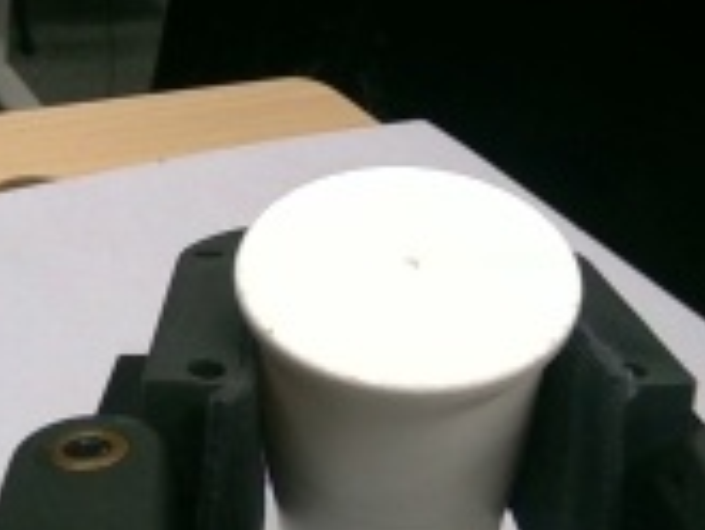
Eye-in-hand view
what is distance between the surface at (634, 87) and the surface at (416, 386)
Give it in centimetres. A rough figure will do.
94 centimetres
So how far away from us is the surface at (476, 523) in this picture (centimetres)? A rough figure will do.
10 centimetres
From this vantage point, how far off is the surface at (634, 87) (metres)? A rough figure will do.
0.95 metres
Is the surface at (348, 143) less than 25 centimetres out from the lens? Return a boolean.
False
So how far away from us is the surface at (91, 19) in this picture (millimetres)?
2028 millimetres
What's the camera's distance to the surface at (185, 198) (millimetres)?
438 millimetres
